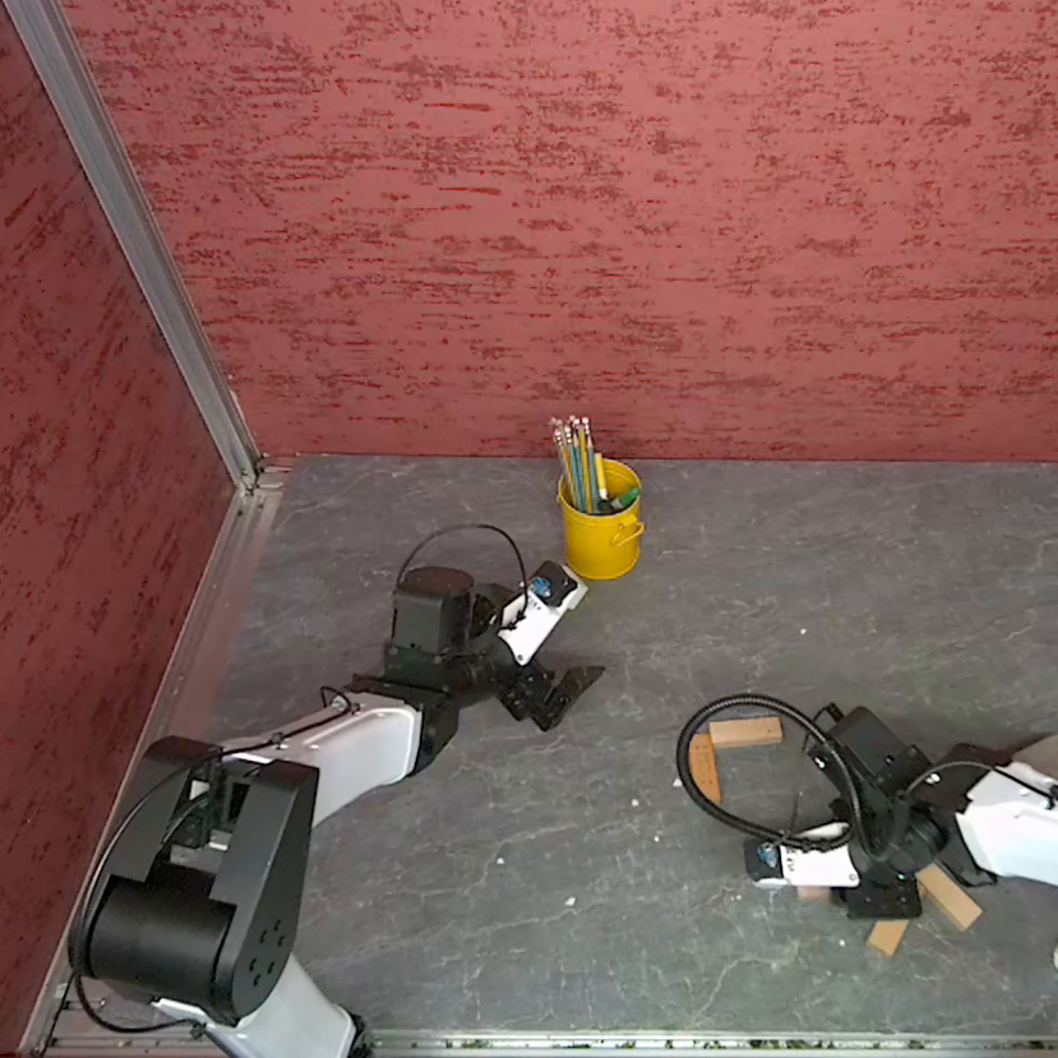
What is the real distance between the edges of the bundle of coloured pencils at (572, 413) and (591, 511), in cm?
11.2
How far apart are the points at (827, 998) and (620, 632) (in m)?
0.438
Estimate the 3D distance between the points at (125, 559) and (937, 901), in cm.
90.8
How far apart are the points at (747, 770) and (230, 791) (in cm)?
56.6
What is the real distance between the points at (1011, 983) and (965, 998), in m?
0.046
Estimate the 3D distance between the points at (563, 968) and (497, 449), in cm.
68.1
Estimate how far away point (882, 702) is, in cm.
101.7
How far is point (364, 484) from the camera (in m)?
1.219
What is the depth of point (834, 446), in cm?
124.9
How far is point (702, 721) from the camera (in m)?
0.727
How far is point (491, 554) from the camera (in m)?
1.128
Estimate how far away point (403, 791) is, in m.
0.943
